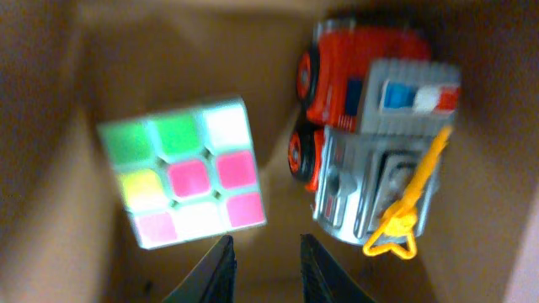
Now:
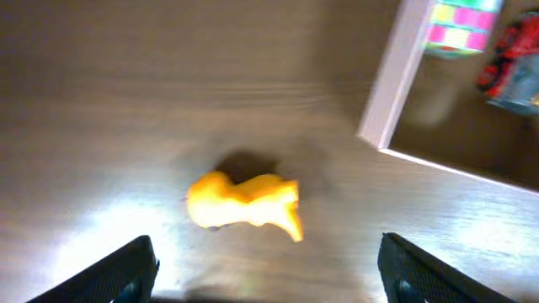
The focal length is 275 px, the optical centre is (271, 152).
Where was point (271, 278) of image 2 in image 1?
out of view
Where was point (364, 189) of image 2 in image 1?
out of view
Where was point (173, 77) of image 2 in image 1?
out of view
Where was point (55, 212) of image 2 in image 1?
out of view
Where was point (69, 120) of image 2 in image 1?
out of view
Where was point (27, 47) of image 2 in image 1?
out of view
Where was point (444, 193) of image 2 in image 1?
out of view
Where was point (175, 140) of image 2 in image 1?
out of view
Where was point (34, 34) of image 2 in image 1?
out of view
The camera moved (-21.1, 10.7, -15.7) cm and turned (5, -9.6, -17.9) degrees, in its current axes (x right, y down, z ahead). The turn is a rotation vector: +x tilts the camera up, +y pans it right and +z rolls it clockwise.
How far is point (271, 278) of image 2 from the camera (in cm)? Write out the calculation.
Same point in image 1: out of view, so can't triangulate
Estimated depth ~ 41.4 cm
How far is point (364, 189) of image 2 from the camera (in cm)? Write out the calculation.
Same point in image 1: out of view, so can't triangulate
Estimated depth ~ 37.1 cm
